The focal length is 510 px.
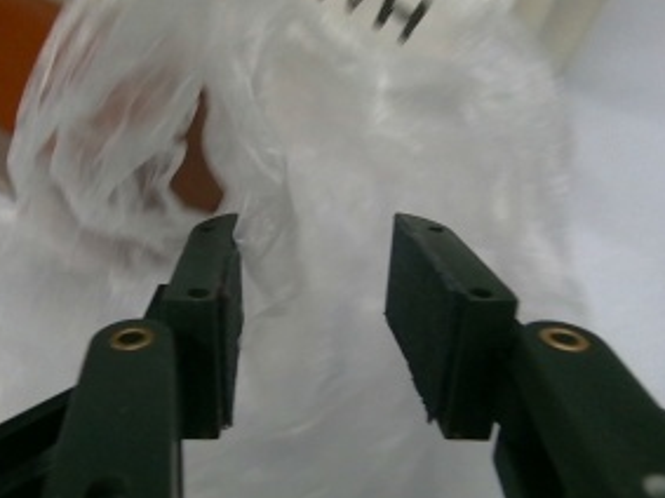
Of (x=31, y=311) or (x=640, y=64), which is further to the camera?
(x=640, y=64)

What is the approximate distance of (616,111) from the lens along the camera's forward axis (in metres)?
0.200

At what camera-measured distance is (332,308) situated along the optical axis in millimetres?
142

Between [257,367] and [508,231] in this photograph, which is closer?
[257,367]

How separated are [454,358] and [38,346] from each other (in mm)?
112

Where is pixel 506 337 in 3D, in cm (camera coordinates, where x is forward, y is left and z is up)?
(7.7, -2.5, -1.3)

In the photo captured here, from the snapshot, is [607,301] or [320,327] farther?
[607,301]

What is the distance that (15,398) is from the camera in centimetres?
12.0

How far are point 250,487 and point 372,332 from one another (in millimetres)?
50

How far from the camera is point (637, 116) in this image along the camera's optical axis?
0.199m

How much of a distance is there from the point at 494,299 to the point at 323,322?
70 millimetres

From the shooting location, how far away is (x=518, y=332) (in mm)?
76

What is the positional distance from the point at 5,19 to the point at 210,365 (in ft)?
0.444

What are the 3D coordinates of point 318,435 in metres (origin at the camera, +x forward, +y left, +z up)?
(0.127, 0.004, -0.046)

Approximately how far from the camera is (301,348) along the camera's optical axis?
0.438ft

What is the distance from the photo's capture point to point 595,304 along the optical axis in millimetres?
158

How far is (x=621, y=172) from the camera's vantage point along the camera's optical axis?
18.5 centimetres
